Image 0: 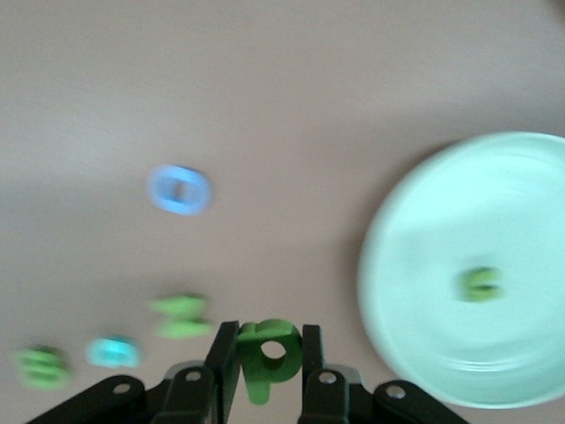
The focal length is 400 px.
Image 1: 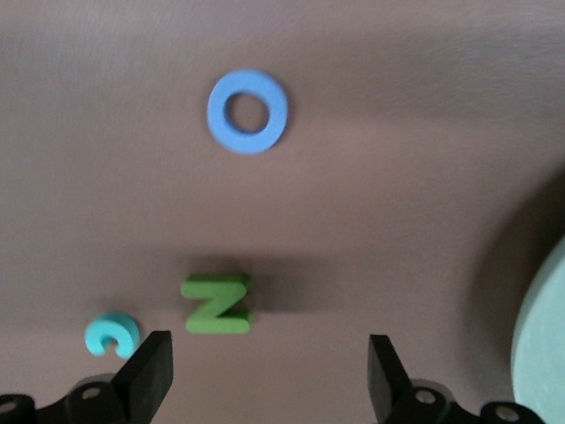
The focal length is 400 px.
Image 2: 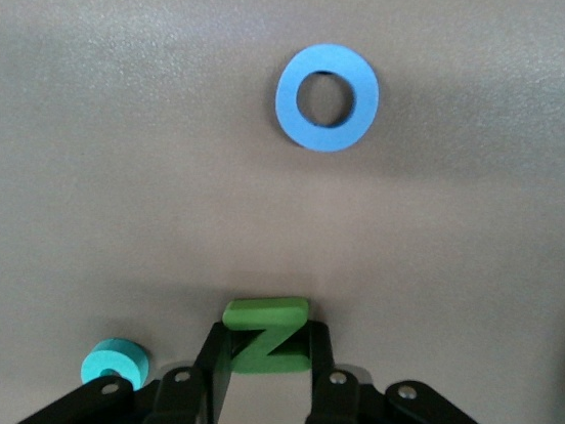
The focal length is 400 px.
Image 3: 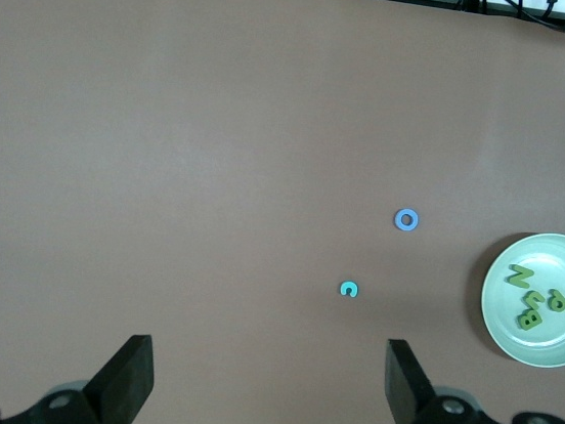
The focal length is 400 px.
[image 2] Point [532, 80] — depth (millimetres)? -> 123 millimetres.
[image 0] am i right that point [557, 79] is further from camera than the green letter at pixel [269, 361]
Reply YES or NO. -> YES
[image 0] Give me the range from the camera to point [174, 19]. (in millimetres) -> About 268 millimetres.
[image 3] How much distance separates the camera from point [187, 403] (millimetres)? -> 604 millimetres.
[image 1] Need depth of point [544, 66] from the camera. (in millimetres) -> That's 155 millimetres.
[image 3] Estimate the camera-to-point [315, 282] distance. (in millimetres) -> 598 millimetres from the camera.
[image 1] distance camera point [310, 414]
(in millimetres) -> 227 millimetres or so.
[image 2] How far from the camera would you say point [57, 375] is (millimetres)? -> Estimated at 172 millimetres.
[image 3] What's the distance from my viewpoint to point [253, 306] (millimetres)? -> It's 600 millimetres away.
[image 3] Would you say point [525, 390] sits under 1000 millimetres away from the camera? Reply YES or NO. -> YES
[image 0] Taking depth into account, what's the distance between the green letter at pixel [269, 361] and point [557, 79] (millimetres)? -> 277 millimetres or so.
